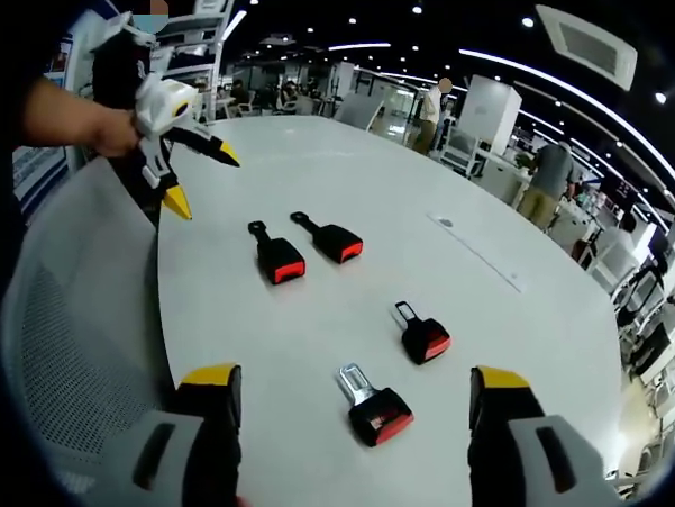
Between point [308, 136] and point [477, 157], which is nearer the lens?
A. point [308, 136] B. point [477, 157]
A.
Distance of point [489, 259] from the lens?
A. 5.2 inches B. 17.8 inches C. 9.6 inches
B.
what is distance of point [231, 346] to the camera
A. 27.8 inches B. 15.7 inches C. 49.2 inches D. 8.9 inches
D.
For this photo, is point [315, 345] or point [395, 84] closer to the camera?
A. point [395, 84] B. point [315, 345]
B.
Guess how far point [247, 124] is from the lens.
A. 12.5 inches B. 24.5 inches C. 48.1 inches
C.
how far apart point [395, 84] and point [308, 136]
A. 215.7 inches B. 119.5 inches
A.
